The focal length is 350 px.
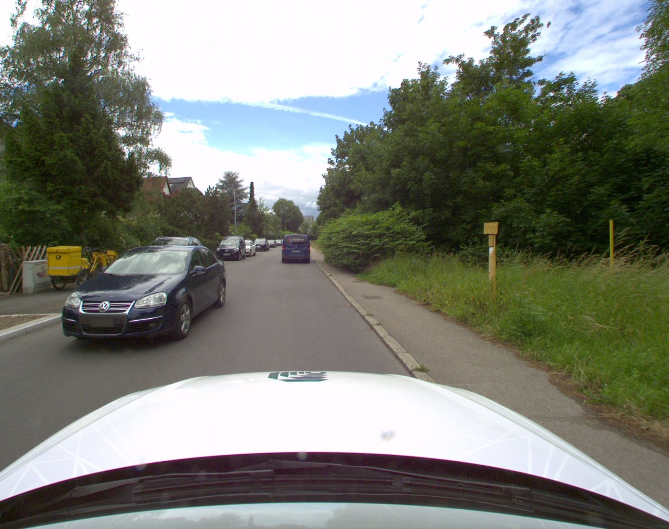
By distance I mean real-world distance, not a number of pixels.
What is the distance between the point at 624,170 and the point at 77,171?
18.7m

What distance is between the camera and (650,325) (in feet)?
14.7

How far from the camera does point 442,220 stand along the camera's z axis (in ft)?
57.6

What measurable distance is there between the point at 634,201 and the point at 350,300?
10.7 m

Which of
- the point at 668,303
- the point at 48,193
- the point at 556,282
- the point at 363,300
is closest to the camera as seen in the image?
the point at 668,303

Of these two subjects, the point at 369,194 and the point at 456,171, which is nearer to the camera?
the point at 456,171

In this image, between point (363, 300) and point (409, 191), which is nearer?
point (363, 300)

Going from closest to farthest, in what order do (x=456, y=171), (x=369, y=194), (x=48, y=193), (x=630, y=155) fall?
(x=48, y=193), (x=630, y=155), (x=456, y=171), (x=369, y=194)

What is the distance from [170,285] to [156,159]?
16.9 m

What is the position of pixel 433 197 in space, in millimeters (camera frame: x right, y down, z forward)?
(4601, -3179, 17340)

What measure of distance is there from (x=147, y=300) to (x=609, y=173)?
14.6 metres

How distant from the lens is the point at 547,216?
12.4 m

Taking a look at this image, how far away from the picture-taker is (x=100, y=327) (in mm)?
5492

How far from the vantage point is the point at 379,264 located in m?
13.0

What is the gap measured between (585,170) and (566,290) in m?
8.14

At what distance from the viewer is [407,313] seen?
7098 millimetres

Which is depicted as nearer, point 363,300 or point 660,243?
point 363,300

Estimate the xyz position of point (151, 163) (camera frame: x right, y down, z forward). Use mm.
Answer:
(-11437, -6149, 20418)

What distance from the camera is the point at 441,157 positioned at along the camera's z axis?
17.2m

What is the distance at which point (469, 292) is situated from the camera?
673 centimetres

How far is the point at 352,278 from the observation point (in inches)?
521

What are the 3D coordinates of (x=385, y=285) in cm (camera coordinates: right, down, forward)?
(149, 62, 1128)

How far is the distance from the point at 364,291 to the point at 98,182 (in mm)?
10659
